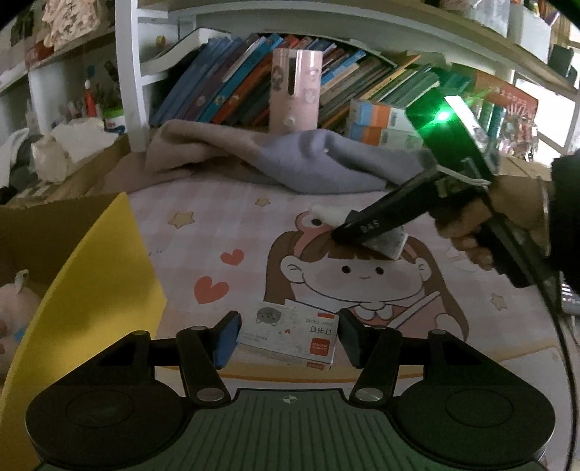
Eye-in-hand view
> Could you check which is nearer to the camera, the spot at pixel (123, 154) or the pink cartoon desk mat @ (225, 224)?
pink cartoon desk mat @ (225, 224)
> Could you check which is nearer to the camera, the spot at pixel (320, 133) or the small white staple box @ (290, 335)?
small white staple box @ (290, 335)
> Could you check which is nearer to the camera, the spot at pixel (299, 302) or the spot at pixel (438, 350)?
spot at pixel (438, 350)
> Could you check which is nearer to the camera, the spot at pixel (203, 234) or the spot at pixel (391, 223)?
spot at pixel (391, 223)
